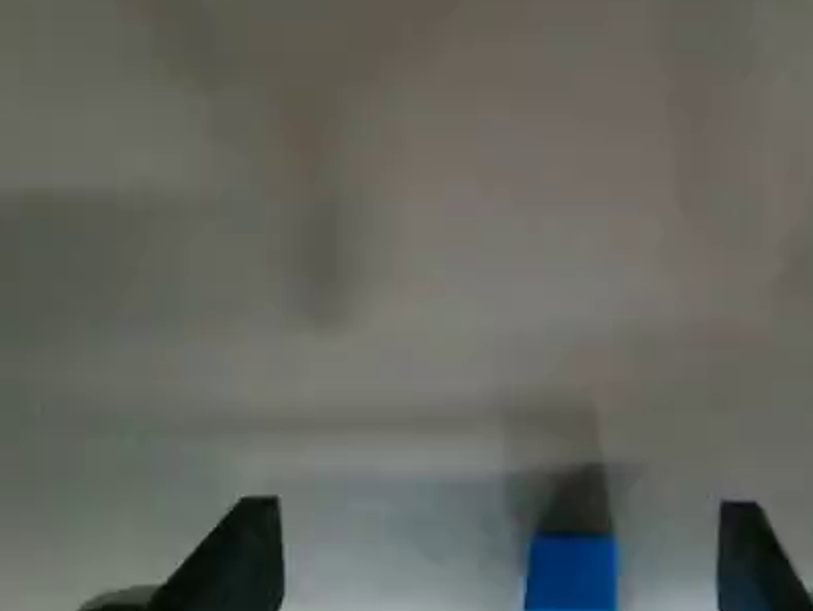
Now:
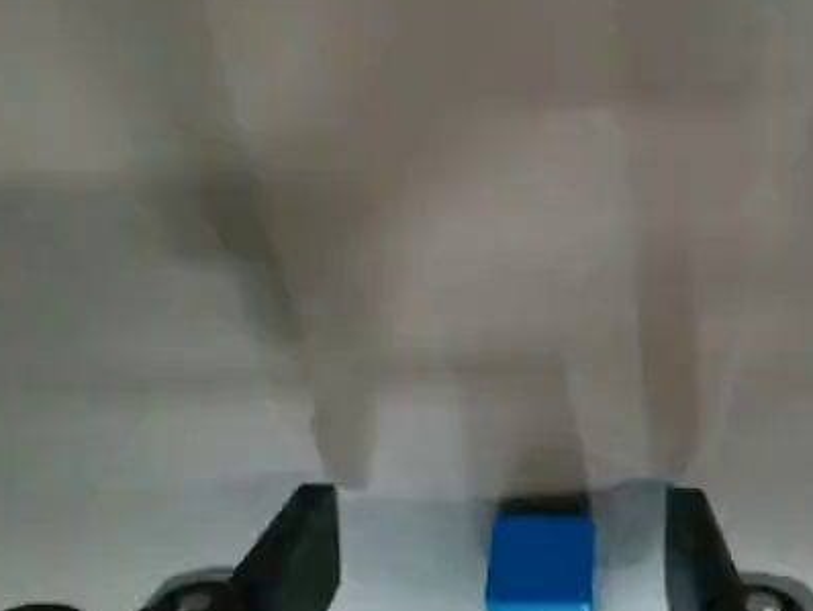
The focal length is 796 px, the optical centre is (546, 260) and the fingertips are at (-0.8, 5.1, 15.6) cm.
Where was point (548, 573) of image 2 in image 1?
[581, 585]
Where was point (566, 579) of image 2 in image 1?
[596, 591]
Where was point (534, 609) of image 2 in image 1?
out of view
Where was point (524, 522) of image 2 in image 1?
[557, 541]
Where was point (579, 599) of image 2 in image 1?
[606, 609]
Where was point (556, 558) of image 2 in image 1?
[587, 572]
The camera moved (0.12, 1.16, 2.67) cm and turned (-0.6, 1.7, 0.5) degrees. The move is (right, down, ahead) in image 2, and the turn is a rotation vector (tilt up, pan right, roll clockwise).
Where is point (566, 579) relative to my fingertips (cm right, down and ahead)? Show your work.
In image 1: (596, 591)
Lens distortion: small
Corrected for the turn = (596, 591) rotated by (0.6, -1.7, -0.5) degrees = (575, 580)
Shift in x = 575 - 566 = 9 px, too small to triangulate
Depth by eye ≈ 13.9 cm
Right of the camera = (x - centre x) · depth / focal length = (566 - 546) · 13.9 / 796 = 0.3 cm
Down from the camera = (y - centre y) · depth / focal length = (579 - 260) · 13.9 / 796 = 5.6 cm
Offset = (right, down, depth) - fingertips = (0.3, 5.6, 13.9) - (-0.8, 5.1, 15.6) = (1.1, 0.5, -1.7) cm
Between the fingers? yes
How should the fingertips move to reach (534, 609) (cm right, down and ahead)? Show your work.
In image 1: out of view, so can't triangulate
Depth by eye ≈ 13.7 cm
Right of the camera = (x - centre x) · depth / focal length = (534 - 546) · 13.7 / 796 = -0.2 cm
Down from the camera = (y - centre y) · depth / focal length = (609 - 260) · 13.7 / 796 = 6.0 cm
Offset = (right, down, depth) - fingertips = (-0.2, 6.0, 13.7) - (-0.8, 5.1, 15.6) = (0.6, 0.9, -1.9) cm
Between the fingers? yes
